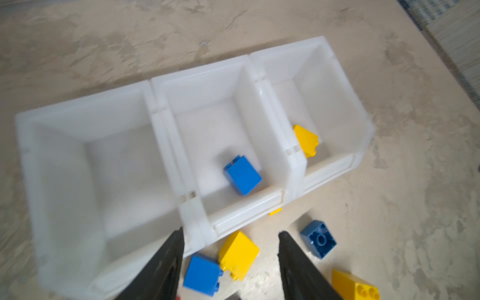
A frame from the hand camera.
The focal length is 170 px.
- Would shifting the blue brick at (317,238) a little to the left in the picture bring it closer to the yellow brick at (239,251) there?
= yes
- If the yellow brick at (239,251) is struck on the side facing toward the blue brick at (317,238), which way does it get knocked from the camera's view, right or left?
= left
